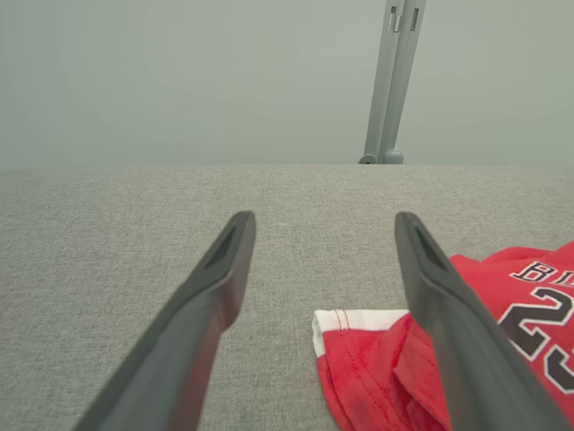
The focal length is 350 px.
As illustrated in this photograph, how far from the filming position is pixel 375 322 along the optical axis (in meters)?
0.191

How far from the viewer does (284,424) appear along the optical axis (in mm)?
156

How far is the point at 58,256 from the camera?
242 mm

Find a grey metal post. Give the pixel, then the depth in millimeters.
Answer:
(397, 58), 592 millimeters

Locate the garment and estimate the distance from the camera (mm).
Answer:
(573, 331), 118 mm

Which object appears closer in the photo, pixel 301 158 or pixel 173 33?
pixel 173 33

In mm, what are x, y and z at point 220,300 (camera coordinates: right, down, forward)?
(-15, 19, 80)

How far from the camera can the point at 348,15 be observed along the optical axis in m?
0.541

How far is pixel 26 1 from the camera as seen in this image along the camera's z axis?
1.678 ft

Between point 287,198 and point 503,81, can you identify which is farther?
point 503,81

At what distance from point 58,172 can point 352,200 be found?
278 mm

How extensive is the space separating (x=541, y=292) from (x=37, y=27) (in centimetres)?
69.6

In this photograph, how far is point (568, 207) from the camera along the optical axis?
304 mm

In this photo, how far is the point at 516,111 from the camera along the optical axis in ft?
2.144

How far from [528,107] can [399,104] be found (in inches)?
10.57

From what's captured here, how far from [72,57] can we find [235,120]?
0.267 metres

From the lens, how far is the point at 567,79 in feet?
2.025

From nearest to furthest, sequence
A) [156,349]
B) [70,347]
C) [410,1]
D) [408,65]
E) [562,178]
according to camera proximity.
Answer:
[156,349] < [70,347] < [562,178] < [410,1] < [408,65]

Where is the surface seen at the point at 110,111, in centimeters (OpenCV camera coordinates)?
(-29.8, -17.7, 61.1)
